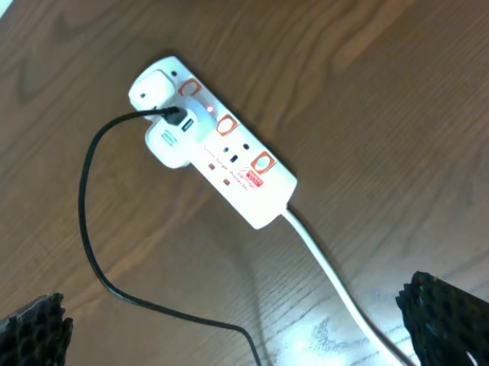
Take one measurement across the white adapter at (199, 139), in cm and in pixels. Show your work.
Actual size ~ 20.3 cm
Edge pixels: (138, 79), (276, 215)
Size in pixels = sqrt((276 - 138)**2 + (215 - 79)**2) = 194 px
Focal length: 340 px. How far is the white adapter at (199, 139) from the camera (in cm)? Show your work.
Distance = focal length * actual size / size in pixels = 340 * 20.3 / 194 = 35.6 cm
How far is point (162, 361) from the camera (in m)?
0.412
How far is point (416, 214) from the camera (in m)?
0.336
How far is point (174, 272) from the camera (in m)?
0.400
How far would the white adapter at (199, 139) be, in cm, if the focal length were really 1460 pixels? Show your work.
Distance = focal length * actual size / size in pixels = 1460 * 20.3 / 194 = 152.8 cm
